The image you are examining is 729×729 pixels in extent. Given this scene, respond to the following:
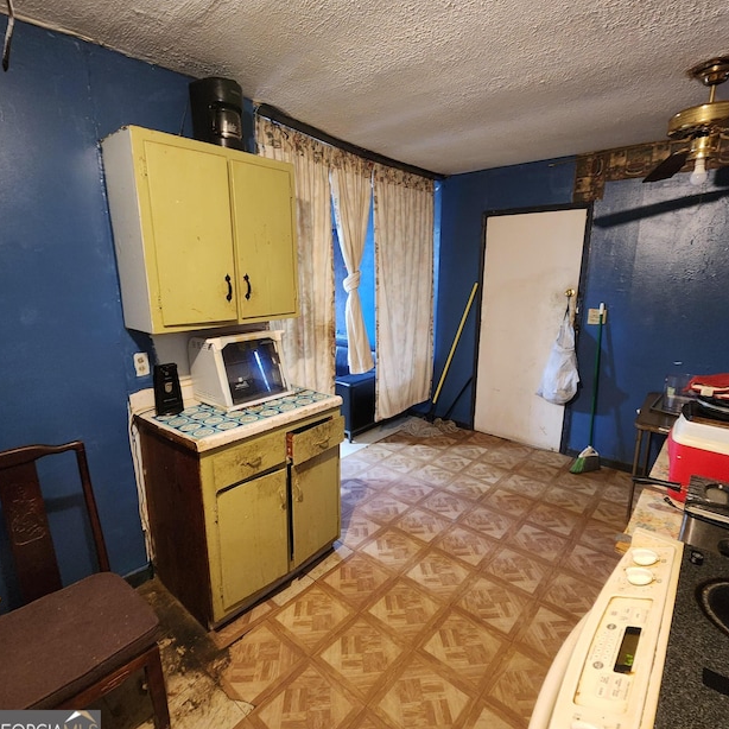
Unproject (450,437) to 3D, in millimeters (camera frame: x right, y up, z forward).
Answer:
(806, -685, 3852)

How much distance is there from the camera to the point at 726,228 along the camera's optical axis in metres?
2.62

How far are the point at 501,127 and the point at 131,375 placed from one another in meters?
2.49

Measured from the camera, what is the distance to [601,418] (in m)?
3.26

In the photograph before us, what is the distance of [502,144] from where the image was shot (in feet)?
9.34

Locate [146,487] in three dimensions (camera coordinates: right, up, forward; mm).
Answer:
(-1030, -584, 1962)

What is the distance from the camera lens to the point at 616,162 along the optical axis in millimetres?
2946

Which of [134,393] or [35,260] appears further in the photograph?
[134,393]

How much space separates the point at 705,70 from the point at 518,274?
182cm

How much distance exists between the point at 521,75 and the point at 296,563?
97.7 inches

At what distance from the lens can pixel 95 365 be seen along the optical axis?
5.86ft

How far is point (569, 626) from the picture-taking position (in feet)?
5.86

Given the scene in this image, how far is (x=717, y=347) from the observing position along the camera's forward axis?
8.93ft

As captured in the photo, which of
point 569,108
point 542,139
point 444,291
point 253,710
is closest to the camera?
point 253,710

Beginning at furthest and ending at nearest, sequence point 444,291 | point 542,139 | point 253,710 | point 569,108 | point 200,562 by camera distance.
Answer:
point 444,291 → point 542,139 → point 569,108 → point 200,562 → point 253,710

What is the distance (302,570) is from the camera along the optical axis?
213cm

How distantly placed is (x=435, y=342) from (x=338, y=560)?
251cm

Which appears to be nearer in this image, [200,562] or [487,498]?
[200,562]

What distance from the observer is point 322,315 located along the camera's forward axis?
2.82 metres

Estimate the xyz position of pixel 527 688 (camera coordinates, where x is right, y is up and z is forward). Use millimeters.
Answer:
(608, -1204, 1524)

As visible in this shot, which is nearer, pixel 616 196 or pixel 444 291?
pixel 616 196

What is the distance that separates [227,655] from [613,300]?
325 cm

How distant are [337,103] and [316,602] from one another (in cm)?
250
